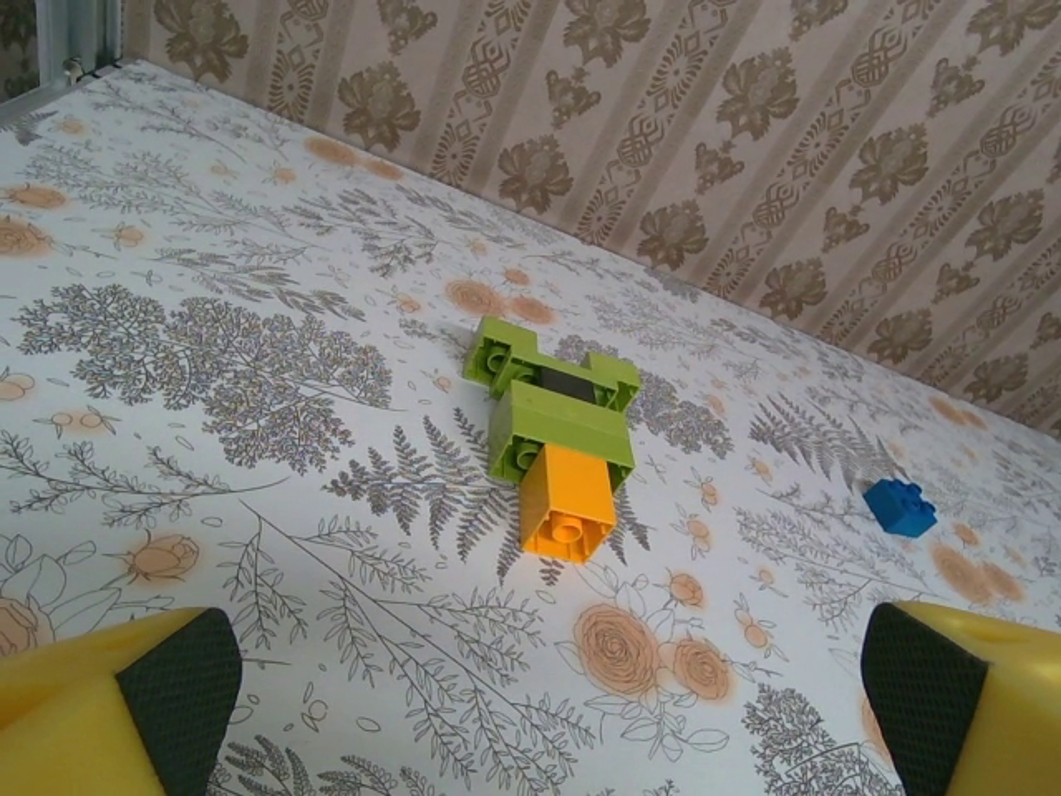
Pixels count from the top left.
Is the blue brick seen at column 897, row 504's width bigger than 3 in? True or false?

False

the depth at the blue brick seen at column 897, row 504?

Around 42 cm

